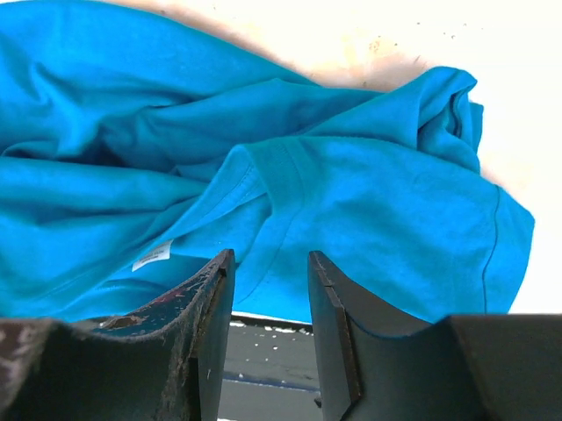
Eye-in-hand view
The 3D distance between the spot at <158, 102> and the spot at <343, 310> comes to 184 millimeters.
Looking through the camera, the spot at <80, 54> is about 199 millimeters away.
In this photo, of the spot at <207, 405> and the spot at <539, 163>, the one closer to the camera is the spot at <207, 405>.
